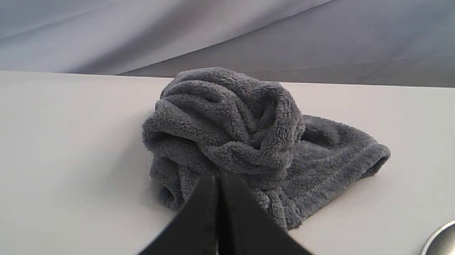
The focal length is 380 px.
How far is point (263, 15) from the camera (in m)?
1.049
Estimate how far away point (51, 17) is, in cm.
107.3
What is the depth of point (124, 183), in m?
0.453
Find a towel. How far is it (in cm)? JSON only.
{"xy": [240, 137], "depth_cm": 40.8}
